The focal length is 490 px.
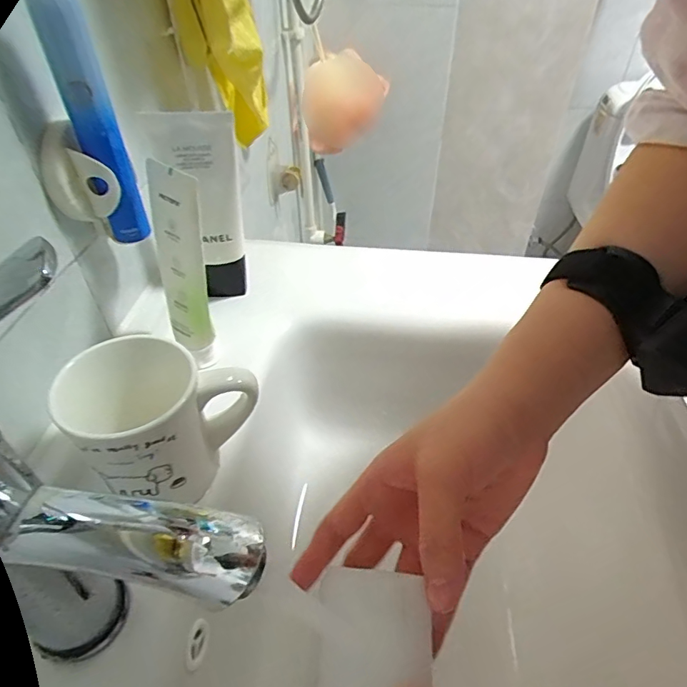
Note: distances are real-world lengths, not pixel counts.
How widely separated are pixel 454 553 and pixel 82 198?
323 millimetres

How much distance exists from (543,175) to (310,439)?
3.706ft

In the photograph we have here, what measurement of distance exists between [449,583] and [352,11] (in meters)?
1.13

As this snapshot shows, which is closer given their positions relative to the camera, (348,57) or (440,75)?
(348,57)

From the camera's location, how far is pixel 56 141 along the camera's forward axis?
0.32 m

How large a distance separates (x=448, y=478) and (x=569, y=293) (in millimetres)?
133

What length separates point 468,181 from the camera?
134.1 cm

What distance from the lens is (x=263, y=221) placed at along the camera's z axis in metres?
1.03

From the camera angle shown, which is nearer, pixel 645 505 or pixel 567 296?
pixel 567 296

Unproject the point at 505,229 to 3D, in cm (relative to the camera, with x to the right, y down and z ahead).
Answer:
(46.9, -32.9, 141.1)

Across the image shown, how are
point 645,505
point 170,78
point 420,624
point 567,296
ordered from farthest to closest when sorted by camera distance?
point 170,78 → point 645,505 → point 567,296 → point 420,624

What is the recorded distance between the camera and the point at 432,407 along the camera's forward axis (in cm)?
51.4

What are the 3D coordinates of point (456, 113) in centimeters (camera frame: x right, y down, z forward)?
(28.5, -57.7, 122.8)

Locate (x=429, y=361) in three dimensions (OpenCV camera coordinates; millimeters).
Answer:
(90, 19, 510)

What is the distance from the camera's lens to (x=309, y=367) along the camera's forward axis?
48.6 cm

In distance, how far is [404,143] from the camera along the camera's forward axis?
1259 mm

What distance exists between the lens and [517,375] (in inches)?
10.57

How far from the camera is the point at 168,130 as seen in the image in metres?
0.39

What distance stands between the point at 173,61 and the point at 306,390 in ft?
1.12

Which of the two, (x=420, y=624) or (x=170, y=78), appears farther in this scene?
(x=170, y=78)

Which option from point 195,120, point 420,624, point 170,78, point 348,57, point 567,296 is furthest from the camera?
point 348,57

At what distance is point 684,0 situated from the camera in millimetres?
243

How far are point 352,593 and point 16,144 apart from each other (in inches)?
12.90
